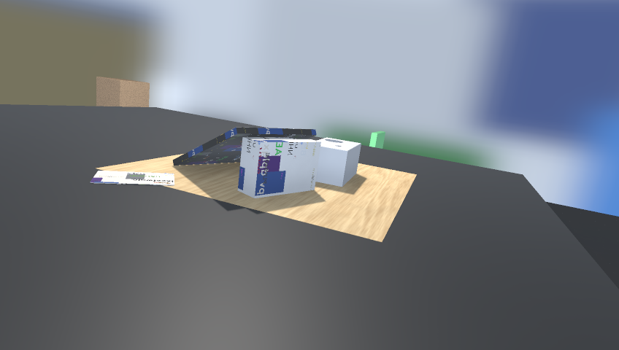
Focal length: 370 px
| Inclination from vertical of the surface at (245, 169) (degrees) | 0° |
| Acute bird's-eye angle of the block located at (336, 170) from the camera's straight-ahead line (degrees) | 16° |
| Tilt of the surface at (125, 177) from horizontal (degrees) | 0° |
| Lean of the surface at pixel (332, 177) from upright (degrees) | 0° |
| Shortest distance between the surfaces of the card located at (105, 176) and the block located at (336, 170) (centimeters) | 17.8 cm |
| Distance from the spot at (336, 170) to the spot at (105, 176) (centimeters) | 29.3 cm |
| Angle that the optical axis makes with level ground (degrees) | 13° |
